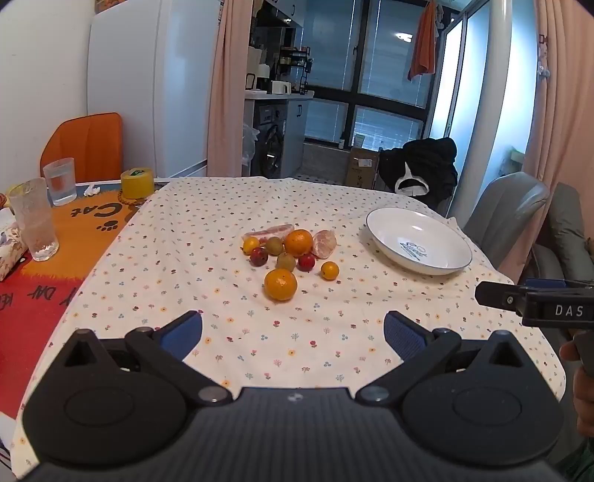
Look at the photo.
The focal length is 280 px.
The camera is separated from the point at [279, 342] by 11.2 inches.
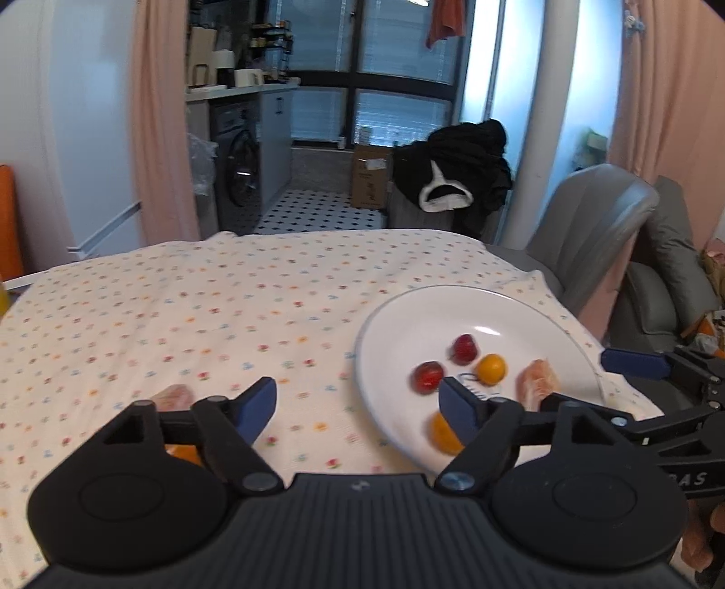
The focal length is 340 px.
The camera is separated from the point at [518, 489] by 2.1 inches.
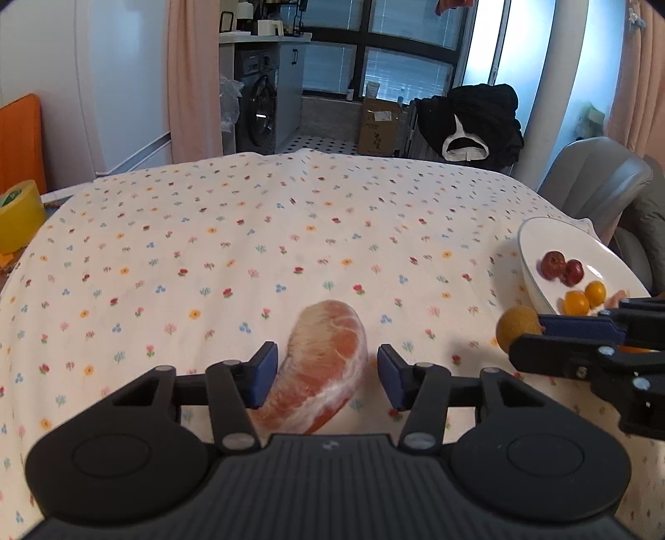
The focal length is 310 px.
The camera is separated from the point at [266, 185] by 11.6 inches.
